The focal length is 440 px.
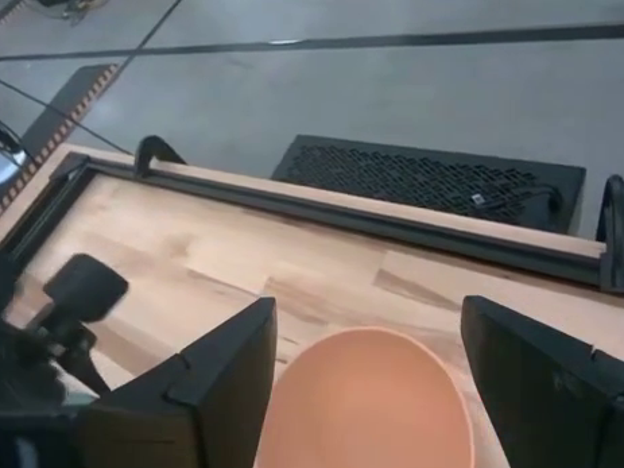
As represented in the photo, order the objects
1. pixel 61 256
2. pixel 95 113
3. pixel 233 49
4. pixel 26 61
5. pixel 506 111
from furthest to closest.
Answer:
pixel 26 61 → pixel 95 113 → pixel 233 49 → pixel 506 111 → pixel 61 256

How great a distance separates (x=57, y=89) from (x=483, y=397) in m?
4.067

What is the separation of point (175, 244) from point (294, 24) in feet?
7.394

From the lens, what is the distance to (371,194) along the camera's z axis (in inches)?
32.83

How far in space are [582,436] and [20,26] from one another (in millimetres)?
6151

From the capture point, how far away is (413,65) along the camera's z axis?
6.133 feet

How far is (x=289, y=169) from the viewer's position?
3.193 feet

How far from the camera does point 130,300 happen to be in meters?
0.550

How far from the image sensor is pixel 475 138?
4.961ft

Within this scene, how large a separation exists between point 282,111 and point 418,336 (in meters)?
1.846

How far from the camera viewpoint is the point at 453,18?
1.926 metres

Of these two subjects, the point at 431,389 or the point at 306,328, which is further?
the point at 306,328

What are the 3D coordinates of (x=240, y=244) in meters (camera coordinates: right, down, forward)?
(-0.084, 0.013, 0.522)

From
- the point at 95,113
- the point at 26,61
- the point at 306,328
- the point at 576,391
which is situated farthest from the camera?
the point at 26,61

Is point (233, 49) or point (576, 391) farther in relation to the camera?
point (233, 49)

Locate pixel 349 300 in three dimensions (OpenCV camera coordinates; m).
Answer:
(0.037, 0.064, 0.423)

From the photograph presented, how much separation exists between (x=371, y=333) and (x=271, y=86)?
2100 mm

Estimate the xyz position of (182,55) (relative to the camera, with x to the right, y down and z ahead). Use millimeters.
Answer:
(-835, -1150, 2865)

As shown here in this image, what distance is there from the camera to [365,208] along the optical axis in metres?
0.458

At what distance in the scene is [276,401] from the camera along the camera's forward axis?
324 mm

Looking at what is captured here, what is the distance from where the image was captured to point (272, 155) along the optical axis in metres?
1.924

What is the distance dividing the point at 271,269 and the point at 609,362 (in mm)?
426

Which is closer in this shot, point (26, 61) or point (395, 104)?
point (395, 104)
